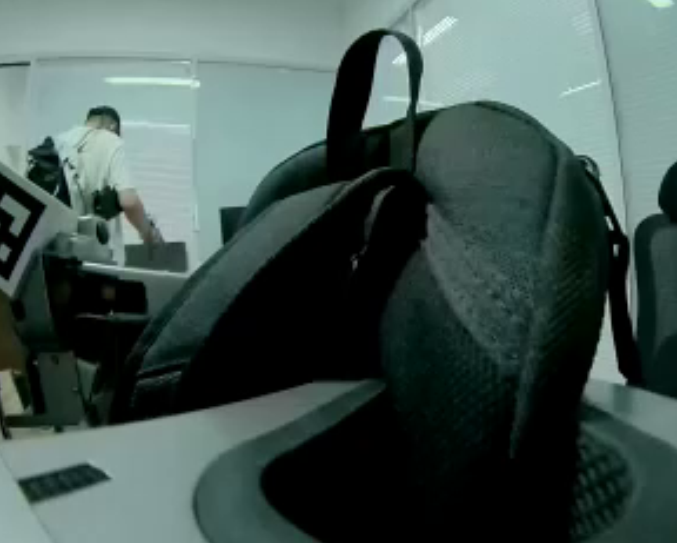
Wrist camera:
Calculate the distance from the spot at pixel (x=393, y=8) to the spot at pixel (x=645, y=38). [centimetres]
187.8 cm.
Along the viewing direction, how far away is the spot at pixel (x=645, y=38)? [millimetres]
656 mm.
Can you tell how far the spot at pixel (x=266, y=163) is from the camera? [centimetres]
292.7 cm.
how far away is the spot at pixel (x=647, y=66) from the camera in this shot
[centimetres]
68.2 cm.
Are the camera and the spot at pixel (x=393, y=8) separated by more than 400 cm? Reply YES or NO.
NO.
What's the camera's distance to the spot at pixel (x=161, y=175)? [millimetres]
2729 mm.
